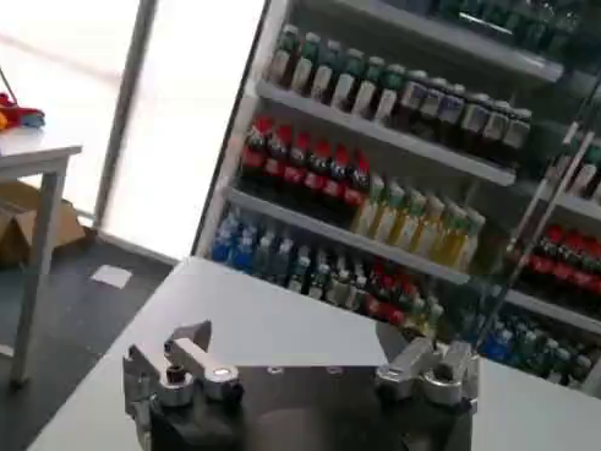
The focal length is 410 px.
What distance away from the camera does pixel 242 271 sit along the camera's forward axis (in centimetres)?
142.0

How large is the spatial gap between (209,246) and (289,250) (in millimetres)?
295

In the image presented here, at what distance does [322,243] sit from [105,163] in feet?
3.843

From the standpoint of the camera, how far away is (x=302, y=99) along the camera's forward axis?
4.240 feet

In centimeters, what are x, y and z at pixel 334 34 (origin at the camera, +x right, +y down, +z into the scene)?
(12.7, -72.3, 155.1)

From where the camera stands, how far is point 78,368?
1.273 m

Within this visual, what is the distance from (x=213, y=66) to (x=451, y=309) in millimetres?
1465

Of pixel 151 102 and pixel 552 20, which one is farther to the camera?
pixel 151 102

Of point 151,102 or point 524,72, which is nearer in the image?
point 524,72

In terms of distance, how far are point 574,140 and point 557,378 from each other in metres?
0.837

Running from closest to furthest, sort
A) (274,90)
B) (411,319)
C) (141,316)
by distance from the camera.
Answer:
(141,316)
(274,90)
(411,319)

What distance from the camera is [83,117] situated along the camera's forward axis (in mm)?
1947

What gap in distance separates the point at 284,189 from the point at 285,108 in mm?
401

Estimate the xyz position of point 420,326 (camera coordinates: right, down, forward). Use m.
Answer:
(0.422, 0.358, 1.457)

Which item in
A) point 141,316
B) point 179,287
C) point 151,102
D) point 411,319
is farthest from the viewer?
point 151,102

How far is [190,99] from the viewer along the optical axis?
6.286 feet

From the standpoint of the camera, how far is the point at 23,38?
1862 mm

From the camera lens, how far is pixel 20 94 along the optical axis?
1.928m

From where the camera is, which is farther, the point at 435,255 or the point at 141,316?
the point at 435,255

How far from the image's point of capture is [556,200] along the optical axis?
1.222 meters

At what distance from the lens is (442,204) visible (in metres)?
1.388

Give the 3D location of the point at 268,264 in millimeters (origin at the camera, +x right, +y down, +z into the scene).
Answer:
(-115, 135, 1418)

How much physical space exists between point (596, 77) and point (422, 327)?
90.8cm
